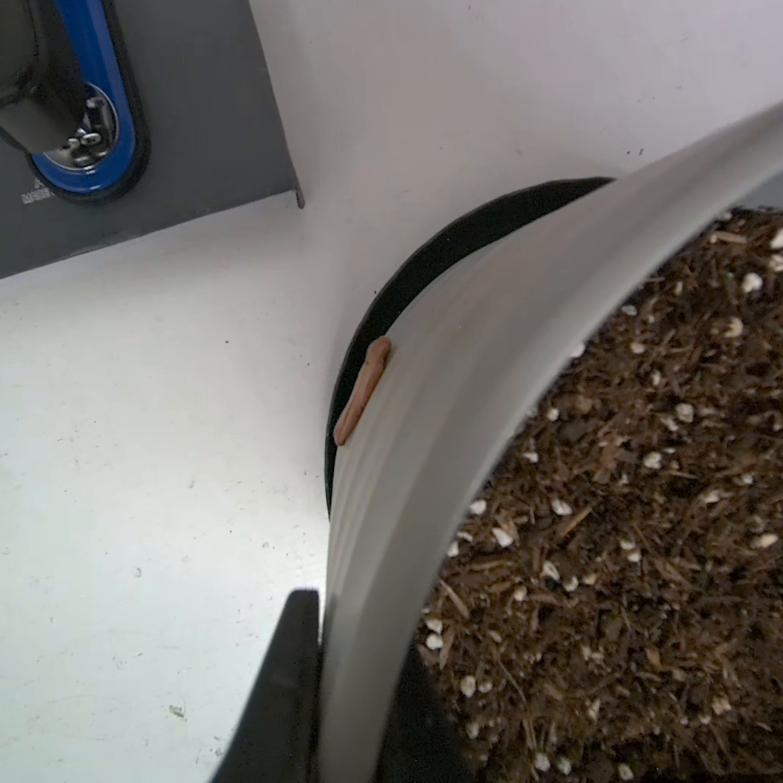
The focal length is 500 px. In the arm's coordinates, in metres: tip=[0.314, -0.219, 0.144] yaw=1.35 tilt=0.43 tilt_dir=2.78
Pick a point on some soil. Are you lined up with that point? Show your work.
Soil: pixel (729, 594)
Going straight down, the gripper lands at: (327, 436)
Offset right in the picture ≈ 0.108 m
Offset up in the picture ≈ -0.019 m
Picture right, in the arm's axes = (cos(yaw), sin(yaw)) = (cos(1.35), sin(1.35)) = (0.219, 0.976)
Picture up, in the arm's axes = (-sin(yaw), cos(yaw)) = (-0.976, 0.219)
Move = offset right × picture right + offset up × picture up = 0.108 × (0.219, 0.976) + (-0.019) × (-0.976, 0.219) = (0.042, 0.101) m
Target = tip + move = (0.314, -0.219) + (0.042, 0.101) = (0.356, -0.118) m
Distance to move = √(0.042² + 0.101²) = 0.109 m
Lined up (within 0.02 m)? 0.109 ≥ 0.02, so no
